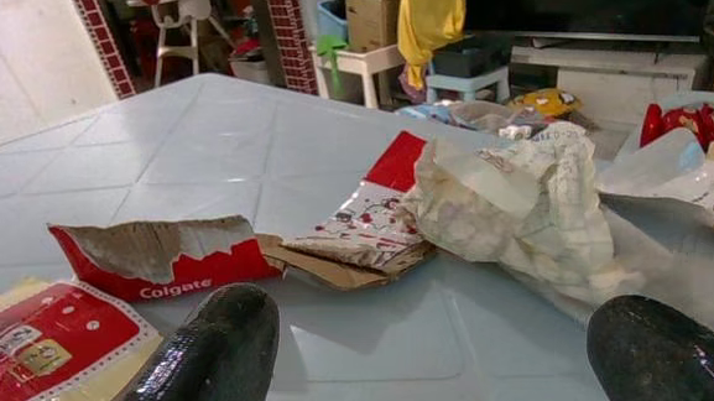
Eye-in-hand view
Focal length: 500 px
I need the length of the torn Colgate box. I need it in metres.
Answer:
0.108m
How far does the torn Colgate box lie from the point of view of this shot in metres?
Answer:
0.270m
